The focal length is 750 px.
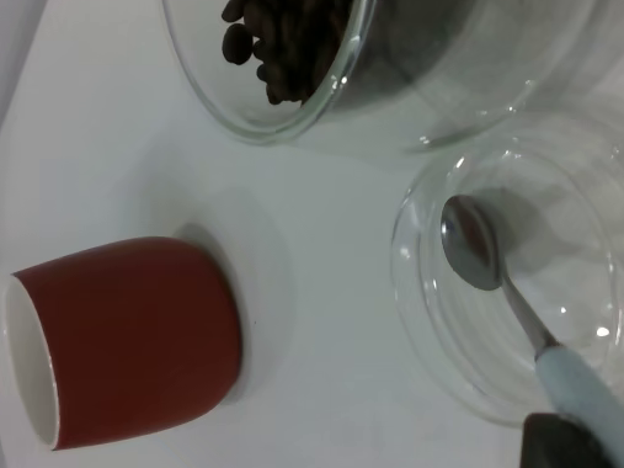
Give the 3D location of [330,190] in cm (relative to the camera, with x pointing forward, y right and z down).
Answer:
(28.2, 0.7, -1.6)

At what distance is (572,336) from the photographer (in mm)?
202

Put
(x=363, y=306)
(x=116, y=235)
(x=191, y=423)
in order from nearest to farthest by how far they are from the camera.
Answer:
(x=363, y=306), (x=191, y=423), (x=116, y=235)

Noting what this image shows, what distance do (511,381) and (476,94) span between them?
8.5 centimetres

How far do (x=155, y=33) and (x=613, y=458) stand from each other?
12.80 inches

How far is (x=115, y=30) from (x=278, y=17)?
10.91 inches

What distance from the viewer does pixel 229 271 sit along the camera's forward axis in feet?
1.168

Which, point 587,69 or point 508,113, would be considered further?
point 508,113

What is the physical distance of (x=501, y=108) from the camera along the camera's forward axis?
0.211 meters

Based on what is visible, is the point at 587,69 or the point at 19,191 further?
the point at 19,191

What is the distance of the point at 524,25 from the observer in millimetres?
199

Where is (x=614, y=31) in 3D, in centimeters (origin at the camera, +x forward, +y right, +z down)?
(18.1, 7.1, -4.8)

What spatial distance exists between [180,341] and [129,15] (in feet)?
0.598

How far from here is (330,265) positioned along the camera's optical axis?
28.8cm

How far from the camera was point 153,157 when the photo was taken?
408 mm

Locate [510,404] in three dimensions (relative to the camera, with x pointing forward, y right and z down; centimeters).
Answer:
(22.4, 5.9, 5.1)

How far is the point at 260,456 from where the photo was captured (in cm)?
35.9

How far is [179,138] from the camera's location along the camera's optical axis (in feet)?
1.239

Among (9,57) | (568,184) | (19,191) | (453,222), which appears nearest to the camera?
(568,184)

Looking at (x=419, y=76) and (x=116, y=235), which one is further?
(x=116, y=235)

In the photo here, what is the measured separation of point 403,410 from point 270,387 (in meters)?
0.092

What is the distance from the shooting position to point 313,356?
308mm

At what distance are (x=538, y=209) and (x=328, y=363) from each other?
0.407ft
